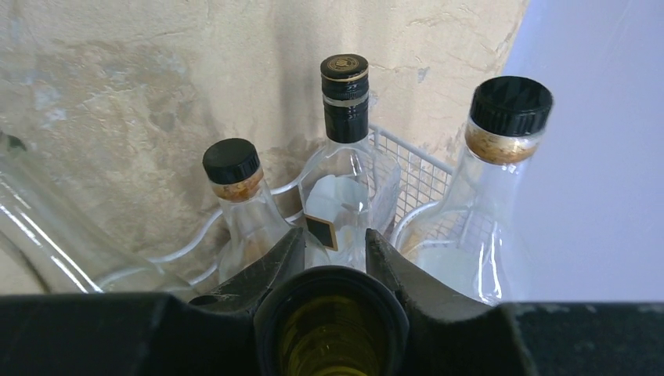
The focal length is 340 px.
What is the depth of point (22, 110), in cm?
15.6
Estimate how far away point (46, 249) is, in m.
0.163
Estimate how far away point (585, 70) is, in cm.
40.7
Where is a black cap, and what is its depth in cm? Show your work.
Location: (513, 99)
Endpoints: (474, 97), (547, 115)
Apparent size = sqrt((547 - 474)**2 + (115 - 97)**2) = 75 px
True size ~ 2.7 cm
Depth = focal length * true size / apparent size = 340 * 2.7 / 75 = 12.2 cm
